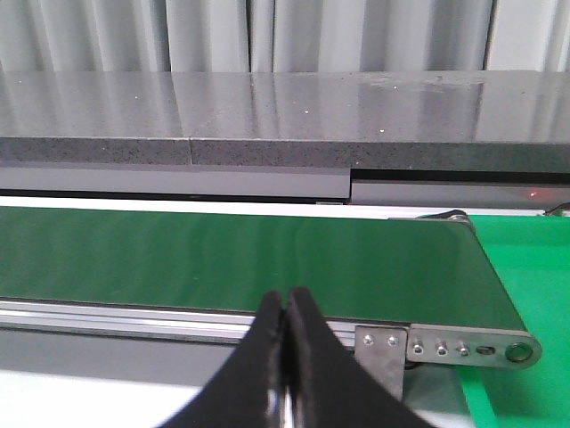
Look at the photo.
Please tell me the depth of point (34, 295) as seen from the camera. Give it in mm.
Approx. 328 mm

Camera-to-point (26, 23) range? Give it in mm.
Approx. 1263 mm

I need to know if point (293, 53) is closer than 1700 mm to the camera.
Yes

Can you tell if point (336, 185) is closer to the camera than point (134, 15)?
Yes

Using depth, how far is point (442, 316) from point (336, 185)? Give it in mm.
Approx. 341 mm

